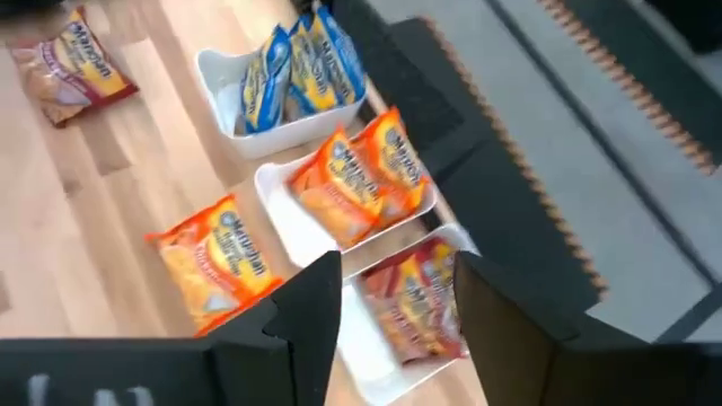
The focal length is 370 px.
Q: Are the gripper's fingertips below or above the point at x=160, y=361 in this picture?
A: Above.
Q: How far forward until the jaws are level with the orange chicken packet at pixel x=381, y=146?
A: Roughly 14.4 inches.
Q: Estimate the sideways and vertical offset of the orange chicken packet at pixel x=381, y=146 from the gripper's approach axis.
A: 0.3 inches to the right, then 1.4 inches down.
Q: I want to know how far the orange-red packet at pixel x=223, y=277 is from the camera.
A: Roughly 16.9 inches.
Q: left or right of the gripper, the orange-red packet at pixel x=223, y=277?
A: Left.
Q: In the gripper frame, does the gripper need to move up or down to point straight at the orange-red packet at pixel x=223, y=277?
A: Down.
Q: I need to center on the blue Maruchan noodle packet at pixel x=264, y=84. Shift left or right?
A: Left.
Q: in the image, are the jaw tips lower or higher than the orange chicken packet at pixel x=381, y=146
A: Lower.
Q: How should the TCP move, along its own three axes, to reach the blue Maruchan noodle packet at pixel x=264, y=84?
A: 5.3 inches to the left, then 1.6 inches up, then 14.4 inches forward.
